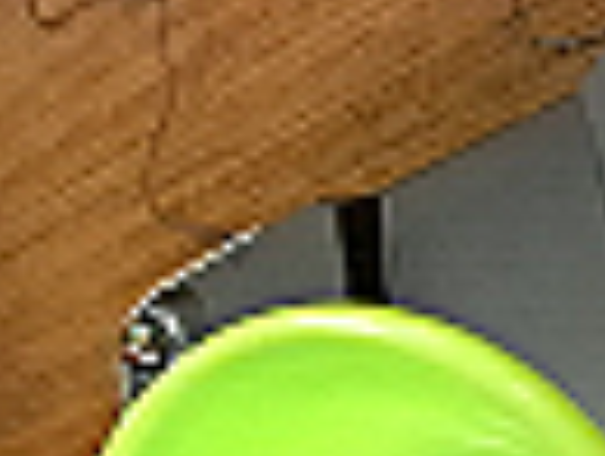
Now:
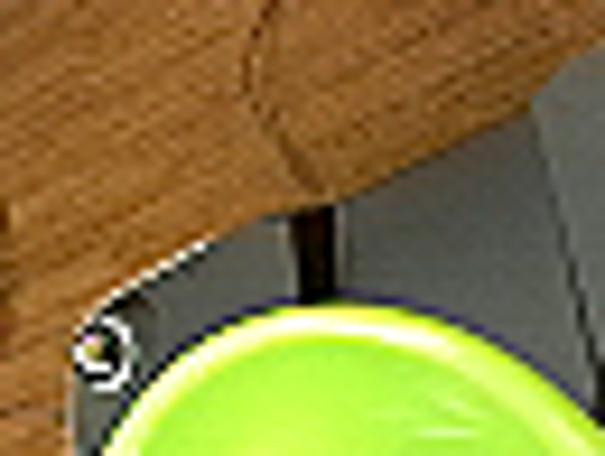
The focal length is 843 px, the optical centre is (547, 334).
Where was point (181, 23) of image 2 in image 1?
[226, 19]
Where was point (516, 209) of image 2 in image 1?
[564, 194]
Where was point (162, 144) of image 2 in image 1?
[209, 140]
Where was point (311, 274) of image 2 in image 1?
[358, 264]
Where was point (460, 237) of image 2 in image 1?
[508, 223]
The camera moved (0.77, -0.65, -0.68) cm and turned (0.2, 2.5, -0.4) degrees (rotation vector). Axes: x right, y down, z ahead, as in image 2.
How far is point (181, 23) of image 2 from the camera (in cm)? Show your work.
Same point in image 1: (226, 19)
Lens distortion: small
Corrected for the turn = (226, 19) rotated by (-0.2, -2.5, 0.4) degrees = (186, 14)
Parallax in y = 14 − 23 = -9 px, too small to triangulate
Depth by eye ≈ 94.8 cm
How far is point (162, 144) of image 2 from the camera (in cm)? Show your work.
Same point in image 1: (209, 140)
Lens distortion: small
Corrected for the turn = (209, 140) rotated by (-0.2, -2.5, 0.4) degrees = (167, 137)
Parallax in y = 137 − 144 = -7 px, too small to triangulate
Depth by eye ≈ 95.7 cm
